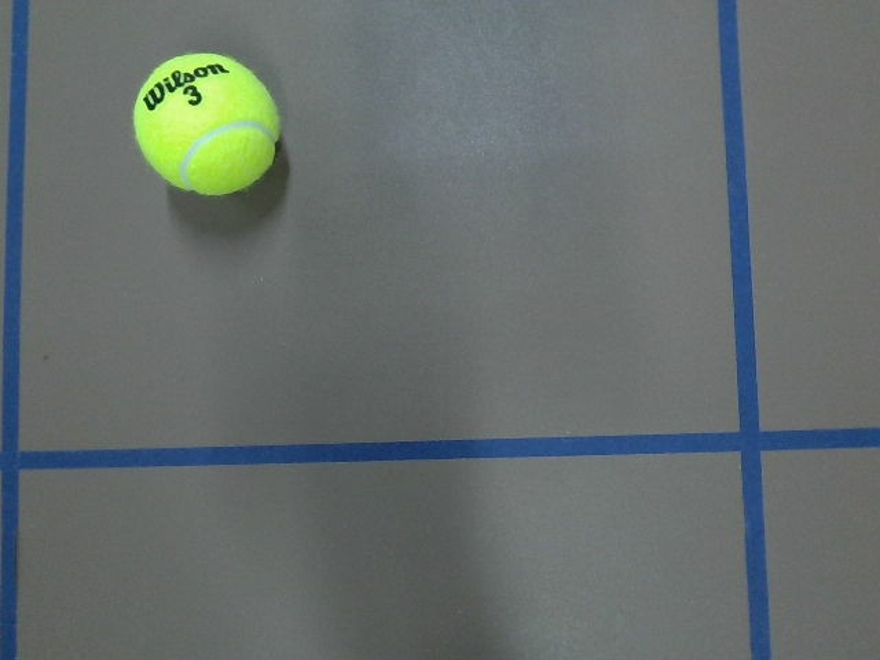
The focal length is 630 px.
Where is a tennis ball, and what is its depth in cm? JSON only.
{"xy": [206, 116], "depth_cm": 28.8}
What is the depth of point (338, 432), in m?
0.340
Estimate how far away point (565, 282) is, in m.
0.335
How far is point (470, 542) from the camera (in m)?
0.333
